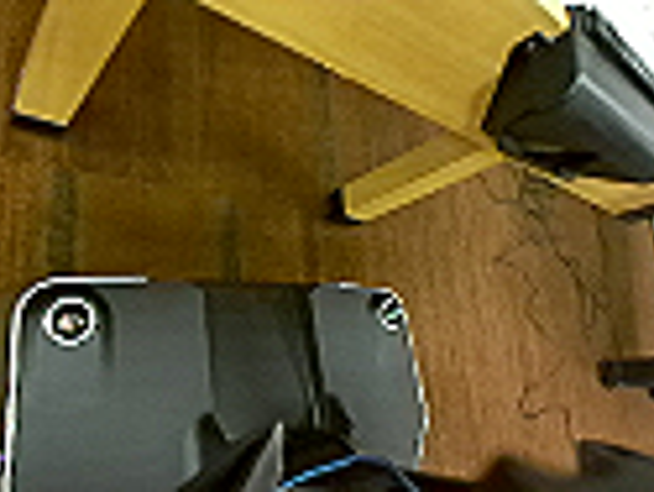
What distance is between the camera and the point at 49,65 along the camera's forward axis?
2.255ft

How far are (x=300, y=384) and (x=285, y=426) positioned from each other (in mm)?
76

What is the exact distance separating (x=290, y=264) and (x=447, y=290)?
0.581 metres

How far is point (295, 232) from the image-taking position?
3.819ft

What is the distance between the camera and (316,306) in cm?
81.2

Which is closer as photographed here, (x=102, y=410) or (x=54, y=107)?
(x=102, y=410)

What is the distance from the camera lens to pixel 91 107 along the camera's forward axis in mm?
938

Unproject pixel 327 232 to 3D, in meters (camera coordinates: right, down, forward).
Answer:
(0.001, -0.033, 1.224)

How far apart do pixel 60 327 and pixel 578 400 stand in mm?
1844

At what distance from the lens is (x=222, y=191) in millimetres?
1068

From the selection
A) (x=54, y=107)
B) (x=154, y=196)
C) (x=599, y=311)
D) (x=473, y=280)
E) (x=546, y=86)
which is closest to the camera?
(x=546, y=86)

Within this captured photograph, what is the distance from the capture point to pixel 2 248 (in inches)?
31.64

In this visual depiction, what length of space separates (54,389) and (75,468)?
0.295 feet

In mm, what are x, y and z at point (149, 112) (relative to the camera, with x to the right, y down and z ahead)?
(-369, -278, 1008)

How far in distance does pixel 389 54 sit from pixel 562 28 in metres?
0.124

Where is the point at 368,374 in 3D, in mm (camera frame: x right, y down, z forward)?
(74, 225, 831)

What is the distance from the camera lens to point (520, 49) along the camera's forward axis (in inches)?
13.78

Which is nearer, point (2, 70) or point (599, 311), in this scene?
point (2, 70)

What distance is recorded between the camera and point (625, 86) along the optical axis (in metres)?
0.373

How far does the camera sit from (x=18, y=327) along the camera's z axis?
55.3cm

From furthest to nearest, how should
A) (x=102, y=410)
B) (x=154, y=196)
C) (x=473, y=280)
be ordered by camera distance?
(x=473, y=280)
(x=154, y=196)
(x=102, y=410)

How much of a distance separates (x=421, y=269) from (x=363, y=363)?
0.640 meters

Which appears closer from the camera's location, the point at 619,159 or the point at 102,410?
the point at 619,159
